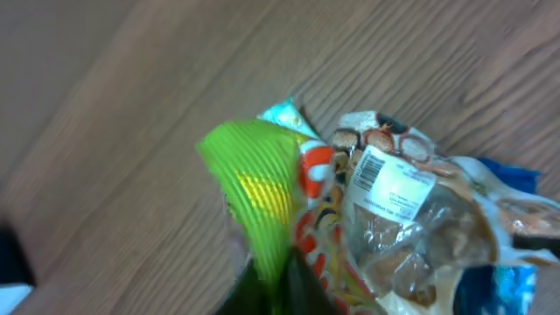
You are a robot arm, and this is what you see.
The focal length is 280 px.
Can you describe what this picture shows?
It is a blurry view of crumpled, colourful plastic packaging on a brown wood-grain surface, with a dark object partly visible at the left edge.

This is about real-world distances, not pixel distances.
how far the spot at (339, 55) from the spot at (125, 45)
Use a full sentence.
Going straight from the spot at (339, 55) to the spot at (125, 45) covers 11.0 in.

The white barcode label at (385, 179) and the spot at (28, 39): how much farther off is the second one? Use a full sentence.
In this image, the spot at (28, 39) is behind the white barcode label at (385, 179) by roughly 9.7 in.

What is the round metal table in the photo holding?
The surface isn't metal; it looks like brown wood.

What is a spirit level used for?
It is used to check whether a surface is perfectly horizontal or vertical.

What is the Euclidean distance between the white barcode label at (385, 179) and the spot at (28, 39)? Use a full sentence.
As the crow flies, the white barcode label at (385, 179) to the spot at (28, 39) is 21.4 in.

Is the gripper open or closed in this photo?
I can't tell, because the gripper's jaws aren't clearly visible.

